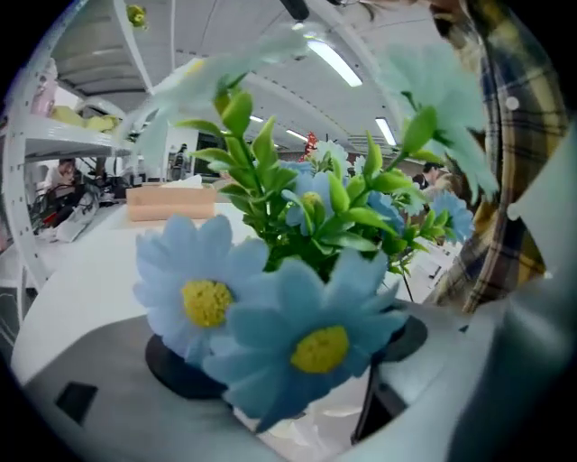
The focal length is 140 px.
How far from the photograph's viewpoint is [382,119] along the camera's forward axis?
1873 millimetres

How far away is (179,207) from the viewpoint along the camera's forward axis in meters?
0.29

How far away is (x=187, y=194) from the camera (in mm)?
290

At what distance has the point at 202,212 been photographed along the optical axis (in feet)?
1.08

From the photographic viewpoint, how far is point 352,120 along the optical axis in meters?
2.85

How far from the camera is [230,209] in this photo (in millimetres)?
470

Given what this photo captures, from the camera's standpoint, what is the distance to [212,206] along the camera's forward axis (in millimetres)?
341
